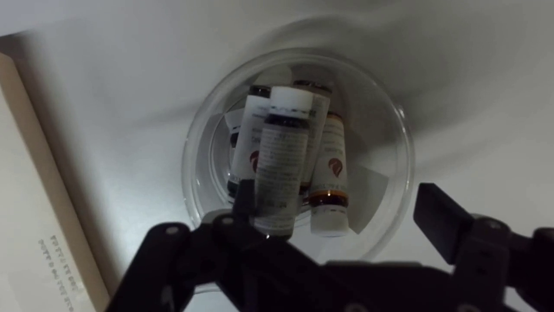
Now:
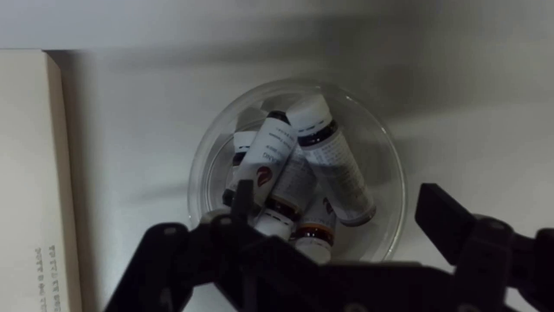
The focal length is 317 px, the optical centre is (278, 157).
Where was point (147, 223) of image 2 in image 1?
[142, 197]
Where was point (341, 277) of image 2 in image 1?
on the gripper
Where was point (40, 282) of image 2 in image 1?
[52, 268]
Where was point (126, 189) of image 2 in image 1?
[114, 168]
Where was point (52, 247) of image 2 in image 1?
[53, 237]
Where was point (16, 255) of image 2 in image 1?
[23, 248]
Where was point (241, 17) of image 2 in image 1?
out of view
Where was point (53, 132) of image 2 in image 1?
[19, 129]
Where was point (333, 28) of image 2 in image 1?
out of view
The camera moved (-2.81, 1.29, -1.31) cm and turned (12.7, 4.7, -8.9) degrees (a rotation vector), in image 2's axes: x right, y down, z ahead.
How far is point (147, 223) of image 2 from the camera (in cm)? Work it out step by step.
Match in image 1: (142, 197)
Lens distortion: small
With the camera's turn undone = (142, 197) rotated by (-12.7, -4.7, 8.9) degrees = (92, 248)
Disparity in x = 92 - 147 = -55 px
Pixels from centre = 92 - 278 = -186 px
Depth = (focal length * move right - pixels from centre * move ahead) / disparity = (317 * (-2.81) - (-186) * (-1.31)) / (-55) = (-890.77 - 243.66) / (-55) = -1134.43 / (-55) = 20.6 cm
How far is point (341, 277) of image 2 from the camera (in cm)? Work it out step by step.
Match in image 1: it moves with the camera, so can't triangulate
Estimated depth ~ 8.3 cm
